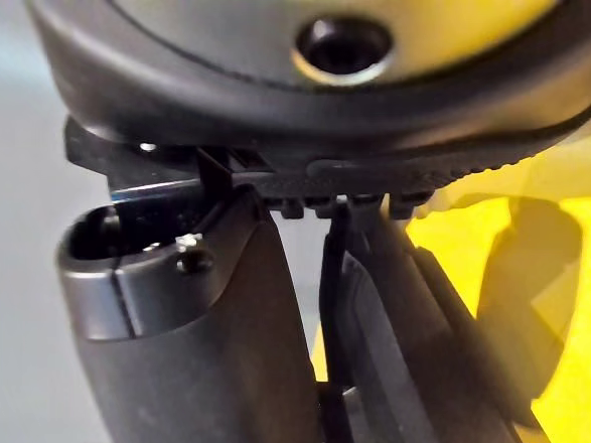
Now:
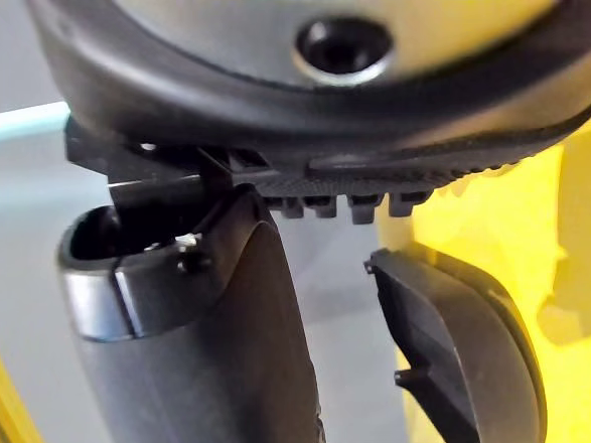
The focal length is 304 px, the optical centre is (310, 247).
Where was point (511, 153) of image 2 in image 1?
on the gripper
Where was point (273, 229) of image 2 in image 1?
on the gripper
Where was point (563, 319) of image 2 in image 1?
out of view
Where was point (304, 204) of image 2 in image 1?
on the gripper
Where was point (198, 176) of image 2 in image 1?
on the gripper
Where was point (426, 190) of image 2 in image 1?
on the gripper
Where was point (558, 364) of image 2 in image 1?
out of view
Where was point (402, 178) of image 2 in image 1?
on the gripper
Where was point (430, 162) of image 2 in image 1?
on the gripper
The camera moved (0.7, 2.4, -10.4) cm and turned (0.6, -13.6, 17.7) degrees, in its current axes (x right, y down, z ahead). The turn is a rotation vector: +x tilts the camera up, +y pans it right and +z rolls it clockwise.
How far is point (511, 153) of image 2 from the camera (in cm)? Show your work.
Same point in image 1: it moves with the camera, so can't triangulate
Depth: about 6.3 cm
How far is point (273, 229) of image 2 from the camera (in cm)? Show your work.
Same point in image 1: it moves with the camera, so can't triangulate
Depth: about 8.0 cm
